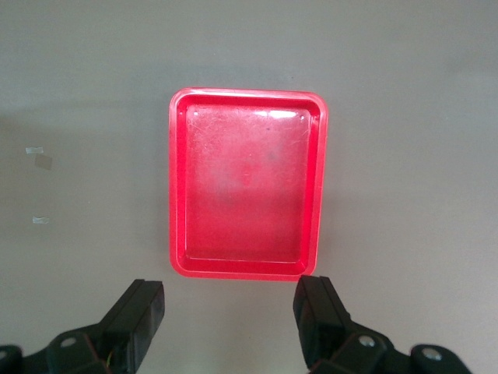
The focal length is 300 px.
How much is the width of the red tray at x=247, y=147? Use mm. 262 mm
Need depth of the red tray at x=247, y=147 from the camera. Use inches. 21.1 in
